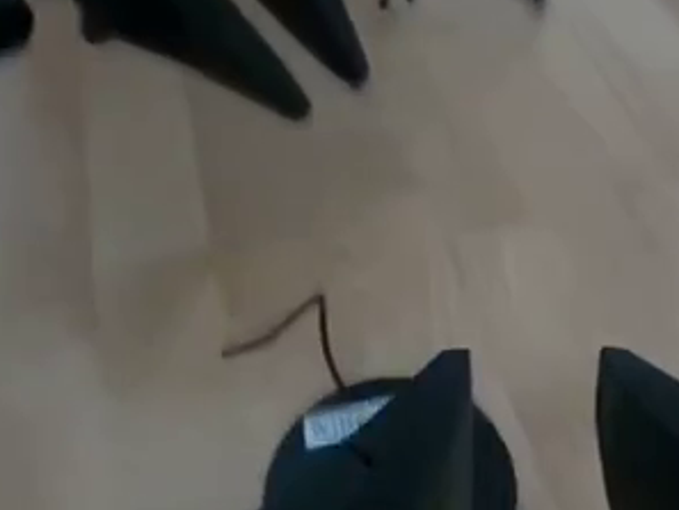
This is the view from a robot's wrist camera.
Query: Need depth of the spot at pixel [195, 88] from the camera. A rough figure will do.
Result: Estimated at 36 centimetres.
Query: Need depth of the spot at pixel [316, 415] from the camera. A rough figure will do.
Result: Estimated at 22 centimetres.
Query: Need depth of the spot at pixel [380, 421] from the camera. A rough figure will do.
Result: Estimated at 8 centimetres.
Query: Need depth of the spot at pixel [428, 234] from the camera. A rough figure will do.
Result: Estimated at 31 centimetres.
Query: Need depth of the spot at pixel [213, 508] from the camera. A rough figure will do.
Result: Estimated at 24 centimetres.
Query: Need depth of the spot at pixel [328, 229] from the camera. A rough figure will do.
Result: Estimated at 31 centimetres.
